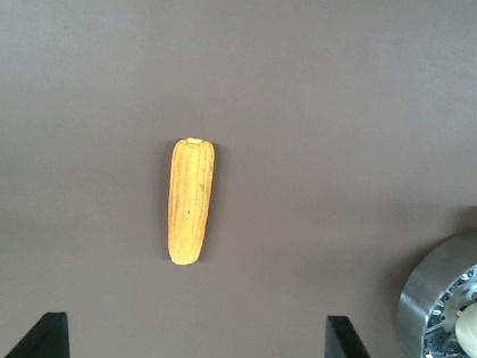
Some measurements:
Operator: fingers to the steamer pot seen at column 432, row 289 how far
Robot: 450 mm
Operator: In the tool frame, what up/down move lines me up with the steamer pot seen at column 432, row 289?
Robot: down by 129 mm
